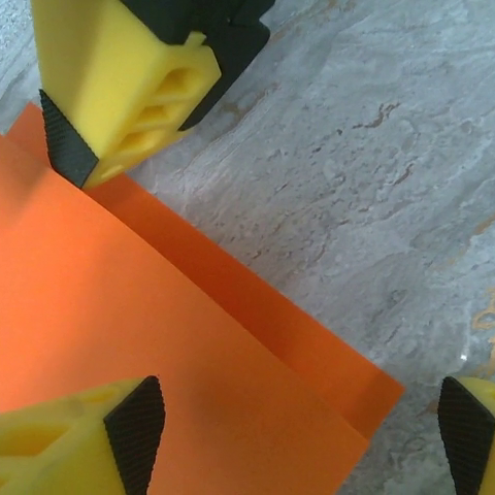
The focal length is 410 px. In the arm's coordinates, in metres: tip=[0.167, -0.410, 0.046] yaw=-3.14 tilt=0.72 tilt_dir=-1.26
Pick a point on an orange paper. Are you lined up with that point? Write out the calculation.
Orange paper: at (75, 304)
Spot straight below the gripper: (322, 389)
Error right in the picture ≈ -0.087 m
Error up in the picture ≈ 0.025 m
Picture right, in the arm's axes = (cos(yaw), sin(yaw)) = (cos(-3.14), sin(-3.14)) = (-1.000, -0.002)
Picture up, in the arm's axes = (-sin(yaw), cos(yaw)) = (0.002, -1.000)
Move = error right × picture right + error up × picture up = -0.087 × (-1.000, -0.002) + 0.025 × (0.002, -1.000) = (0.087, -0.025) m
New position = tip + move = (0.167, -0.410) + (0.087, -0.025) = (0.254, -0.435) m
Distance to move = √(0.087² + (-0.025)²) = 0.091 m
Lined up (within 0.02 m)? 0.091 ≥ 0.02, so no
